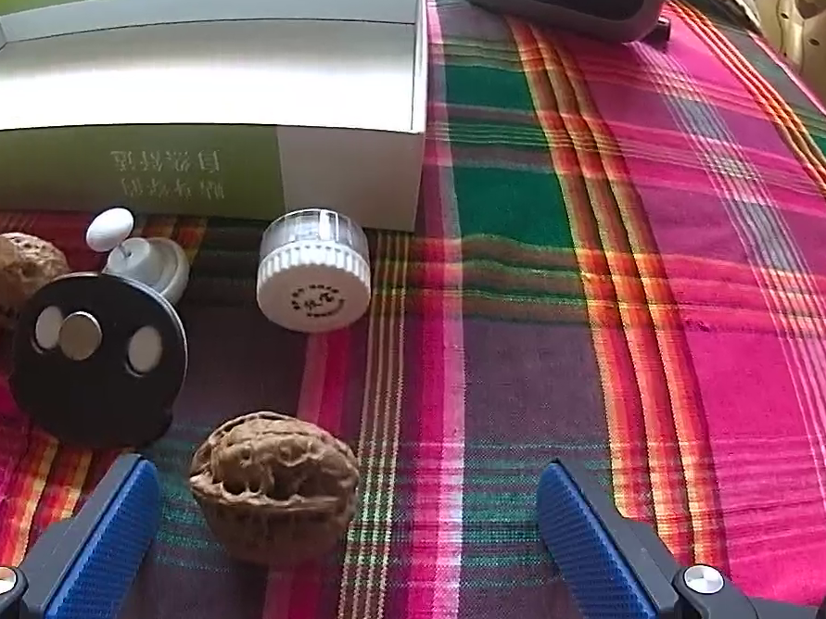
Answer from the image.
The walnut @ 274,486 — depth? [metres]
0.096 m.
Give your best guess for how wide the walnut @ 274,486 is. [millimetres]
32 mm.
